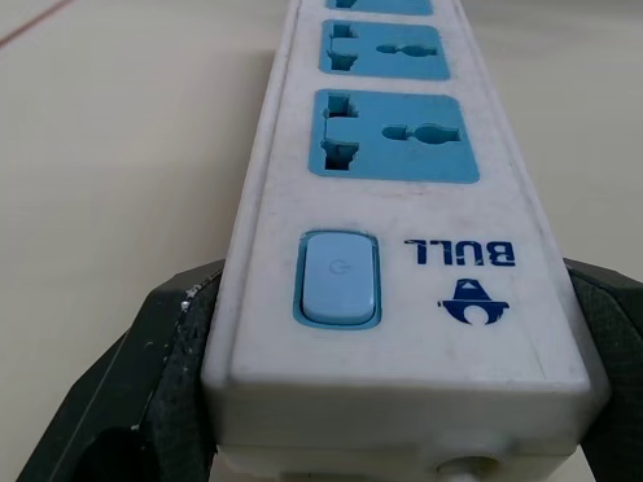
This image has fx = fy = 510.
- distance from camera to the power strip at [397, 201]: 9.0 centimetres
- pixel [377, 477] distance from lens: 7.9 centimetres
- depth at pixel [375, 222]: 8.6 centimetres
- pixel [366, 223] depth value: 8.6 centimetres
